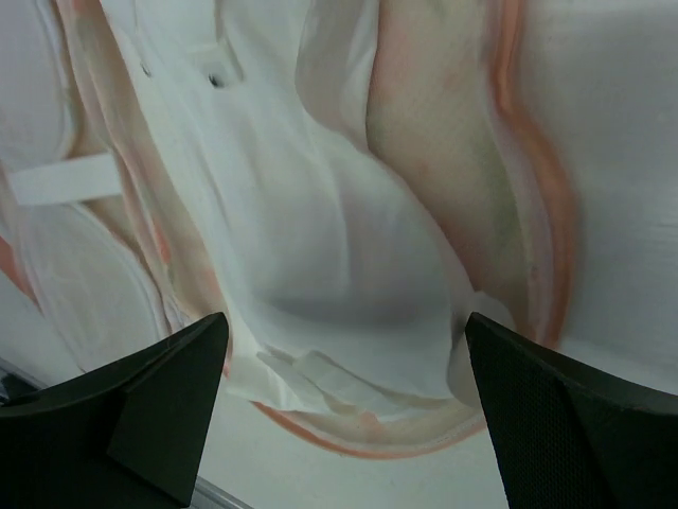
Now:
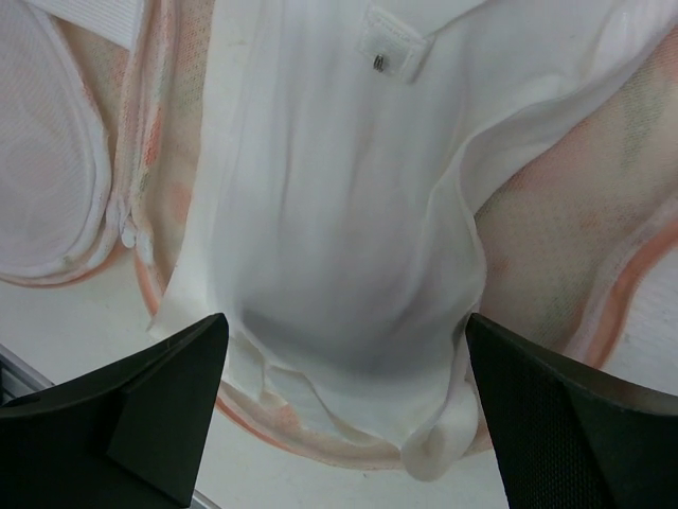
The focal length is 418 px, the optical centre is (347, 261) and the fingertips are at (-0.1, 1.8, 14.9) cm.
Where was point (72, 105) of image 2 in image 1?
[110, 248]
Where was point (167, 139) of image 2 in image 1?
[176, 240]
